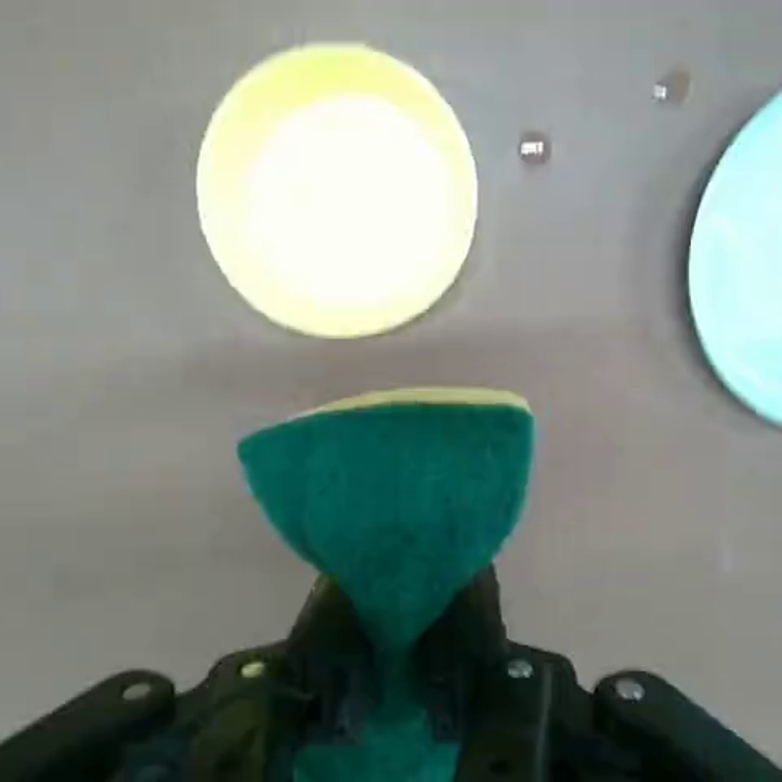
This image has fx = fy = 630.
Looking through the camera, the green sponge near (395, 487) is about 0.127 m away.
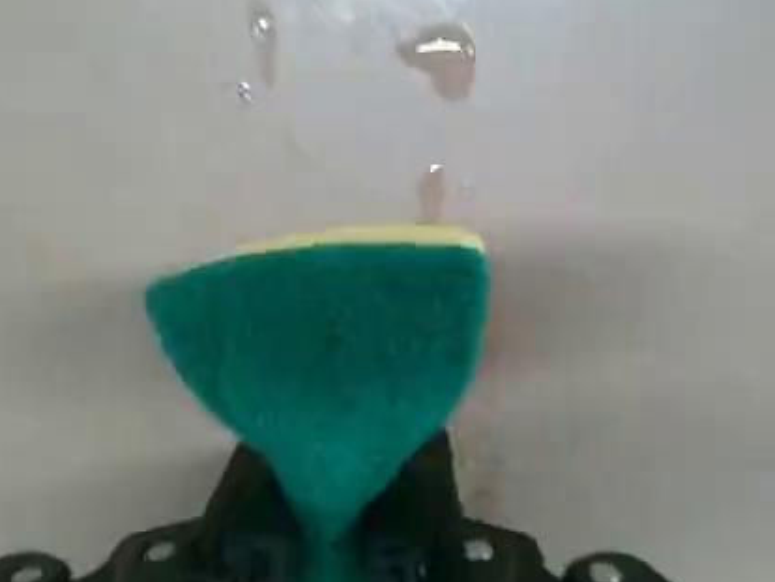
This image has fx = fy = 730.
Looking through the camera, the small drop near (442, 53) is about 0.186 m away.
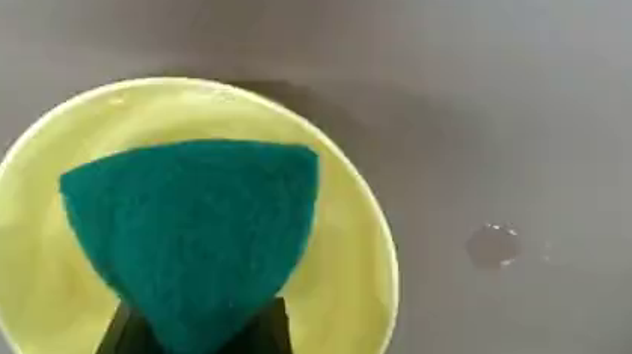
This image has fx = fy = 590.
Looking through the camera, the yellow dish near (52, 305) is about 0.187 m away.
